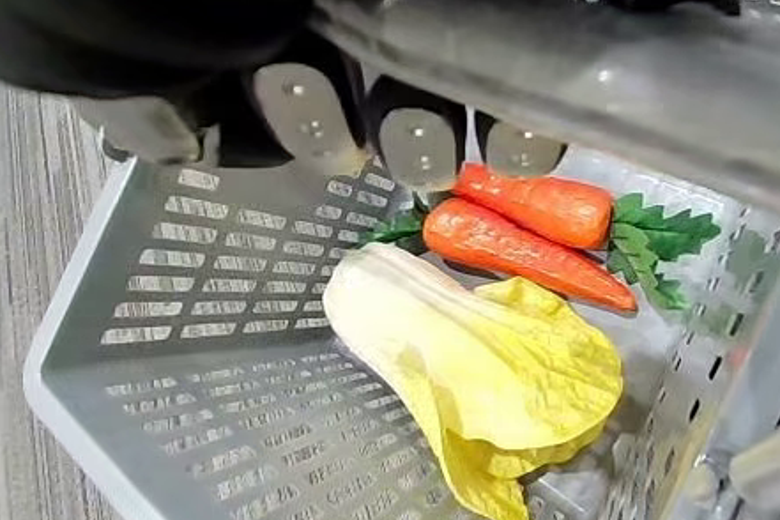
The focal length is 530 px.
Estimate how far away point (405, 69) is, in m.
0.07
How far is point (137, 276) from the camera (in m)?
0.26
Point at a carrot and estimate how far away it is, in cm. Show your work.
Location: (466, 232)
Endpoints: (428, 218), (636, 301)
Size in pixels = sqrt((636 - 428)^2 + (301 - 218)^2) = 224 px
Real size ≈ 14.0 cm
Depth = focal length * real size / size in pixels = 530 * 14.0 / 224 = 33.1 cm
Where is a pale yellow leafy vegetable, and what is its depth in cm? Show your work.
Location: (510, 382)
Endpoints: (417, 420), (525, 280)
Size in pixels = sqrt((525 - 417)^2 + (420 - 280)^2) = 177 px
Real size ≈ 10.5 cm
Depth = focal length * real size / size in pixels = 530 * 10.5 / 177 = 31.4 cm
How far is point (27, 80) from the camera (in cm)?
6.6
